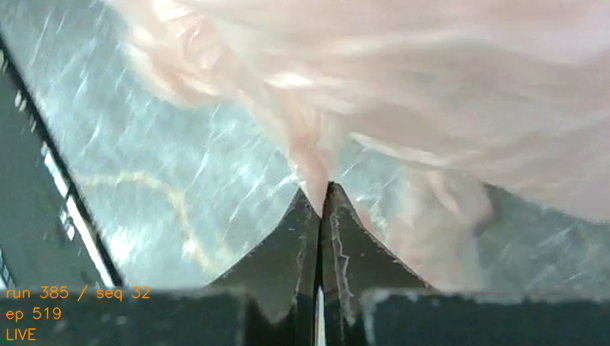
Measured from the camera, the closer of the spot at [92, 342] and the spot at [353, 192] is the spot at [92, 342].
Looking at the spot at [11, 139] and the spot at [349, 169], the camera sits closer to the spot at [349, 169].
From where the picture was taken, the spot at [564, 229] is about 8.1 in away.
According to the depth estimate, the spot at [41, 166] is 11.5 in from the camera.
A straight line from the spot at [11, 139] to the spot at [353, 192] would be 7.7 in long.
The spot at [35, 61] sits 11.6 in from the camera.
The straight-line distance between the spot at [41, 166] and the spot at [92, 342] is 11.4 in.
